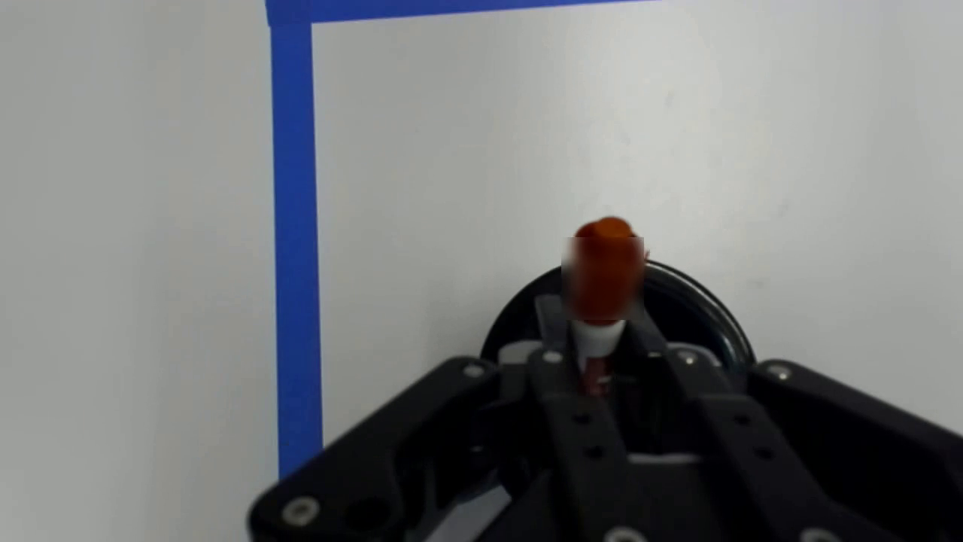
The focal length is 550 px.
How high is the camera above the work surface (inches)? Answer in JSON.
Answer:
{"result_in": 11.6}
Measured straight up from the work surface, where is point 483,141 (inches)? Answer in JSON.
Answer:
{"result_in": 0.0}
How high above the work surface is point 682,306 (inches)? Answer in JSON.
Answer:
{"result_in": 3.5}
